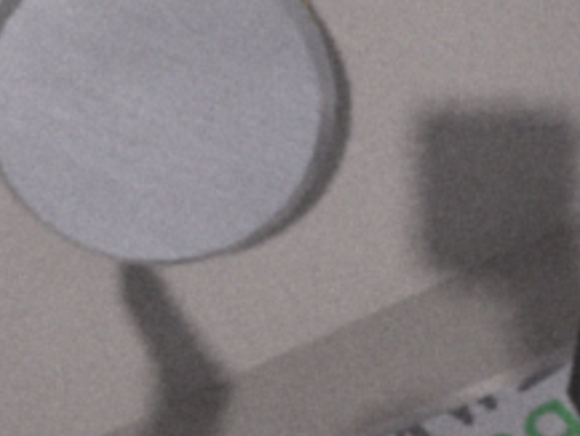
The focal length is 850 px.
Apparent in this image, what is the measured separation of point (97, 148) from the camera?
0.195 meters

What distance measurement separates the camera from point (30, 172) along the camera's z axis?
7.75 inches

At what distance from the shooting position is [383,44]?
0.224 meters

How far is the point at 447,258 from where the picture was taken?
25.6 cm

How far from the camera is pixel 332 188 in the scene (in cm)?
24.3

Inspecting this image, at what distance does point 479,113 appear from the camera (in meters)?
0.236
